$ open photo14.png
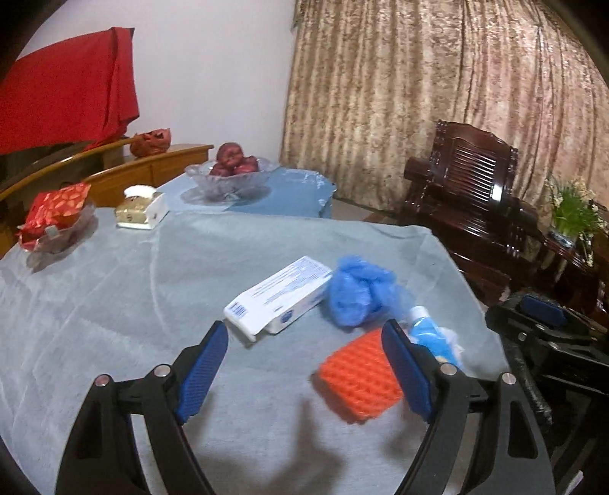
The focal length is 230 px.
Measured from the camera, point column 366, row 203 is 2.141 m away.
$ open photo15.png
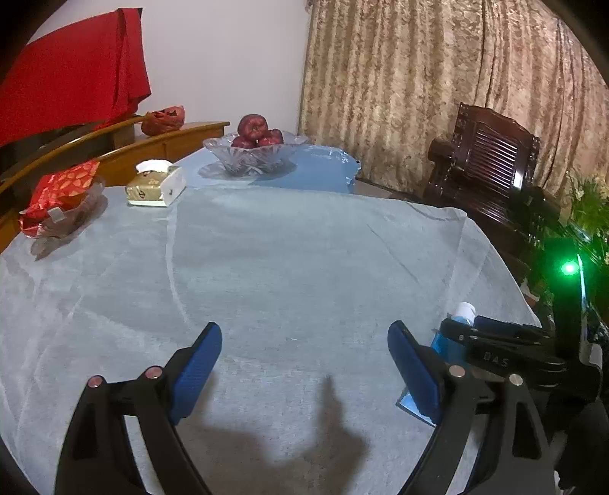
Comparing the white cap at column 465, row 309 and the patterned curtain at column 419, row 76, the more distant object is the patterned curtain.
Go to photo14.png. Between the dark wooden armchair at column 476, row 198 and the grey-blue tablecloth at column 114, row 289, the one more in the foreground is the grey-blue tablecloth.
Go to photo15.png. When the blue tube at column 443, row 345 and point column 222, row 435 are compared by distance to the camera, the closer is point column 222, row 435.
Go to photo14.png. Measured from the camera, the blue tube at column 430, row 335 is 0.212 m away.
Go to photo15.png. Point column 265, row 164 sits 0.500 m from the camera.
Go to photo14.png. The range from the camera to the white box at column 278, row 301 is 0.241 m.
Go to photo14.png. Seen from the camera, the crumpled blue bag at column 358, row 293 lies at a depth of 0.248 m.
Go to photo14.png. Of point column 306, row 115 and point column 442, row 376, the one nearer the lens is point column 442, row 376.
